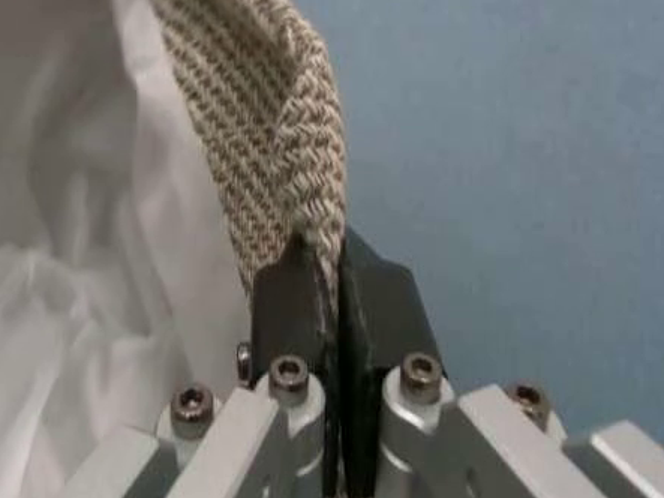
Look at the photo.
- the spot at pixel (652, 60) depth estimate: 345 mm.
- farther from camera (the spot at pixel (430, 237) vs the spot at pixel (225, 134)): The spot at pixel (430, 237).
- farther object (the spot at pixel (528, 155) | the spot at pixel (320, 74)): The spot at pixel (528, 155).
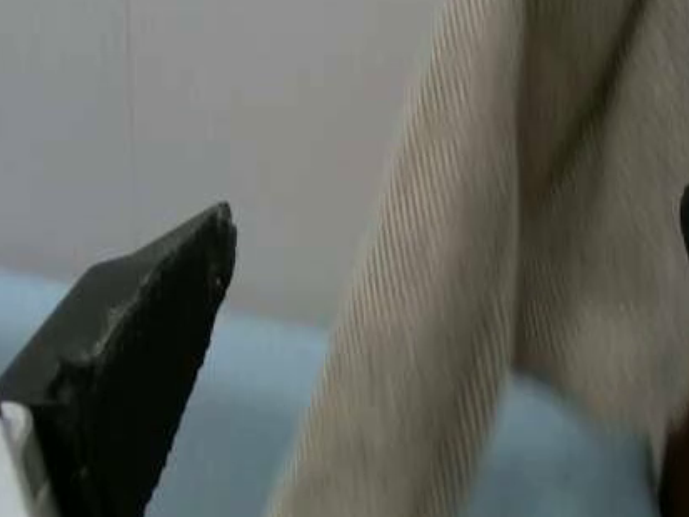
- the spot at pixel (30, 261) depth estimate: 820 mm.
- farther from camera (the spot at pixel (150, 77) vs the spot at pixel (14, 249)): The spot at pixel (14, 249).
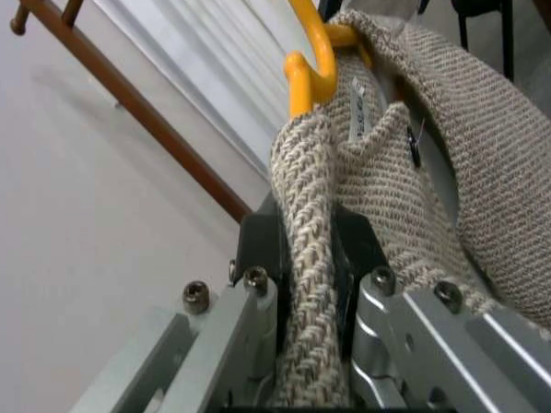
- the spot at pixel (136, 271) depth estimate: 644 mm.
- farther from camera (the spot at pixel (424, 314) vs the spot at pixel (90, 246)): The spot at pixel (90, 246).
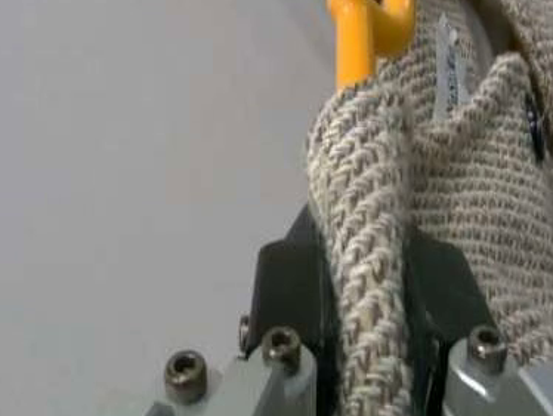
- the spot at pixel (151, 144) depth estimate: 588 mm.
- farther from camera (the spot at pixel (61, 107) vs the spot at pixel (385, 329)): The spot at pixel (61, 107).
